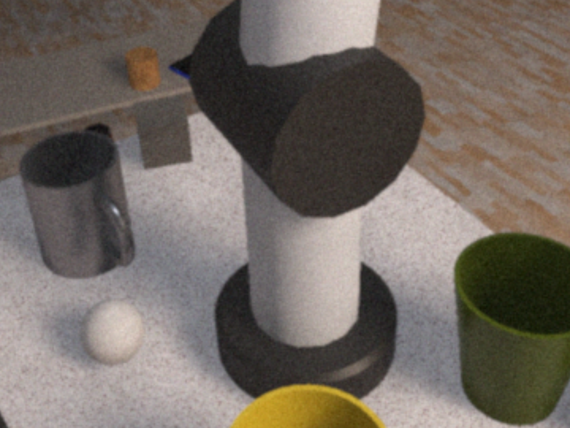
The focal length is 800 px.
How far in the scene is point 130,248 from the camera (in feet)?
1.84

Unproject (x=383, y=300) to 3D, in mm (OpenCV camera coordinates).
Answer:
(64, 55, 537)

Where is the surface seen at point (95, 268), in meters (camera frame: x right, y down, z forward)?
(-0.143, 0.040, 0.603)

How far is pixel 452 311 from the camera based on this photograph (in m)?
0.58

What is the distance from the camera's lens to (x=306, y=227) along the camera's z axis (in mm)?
446

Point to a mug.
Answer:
[79, 208]

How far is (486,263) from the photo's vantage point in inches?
19.92

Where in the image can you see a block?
[163,132]

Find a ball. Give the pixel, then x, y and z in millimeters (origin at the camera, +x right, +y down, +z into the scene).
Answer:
[111,332], at (-111, 74, 517)

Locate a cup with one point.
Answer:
(528,301)

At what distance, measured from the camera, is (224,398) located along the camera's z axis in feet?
1.72

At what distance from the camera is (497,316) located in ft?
1.74

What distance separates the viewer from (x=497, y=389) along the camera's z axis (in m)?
0.48

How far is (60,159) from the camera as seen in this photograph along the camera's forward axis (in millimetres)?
614
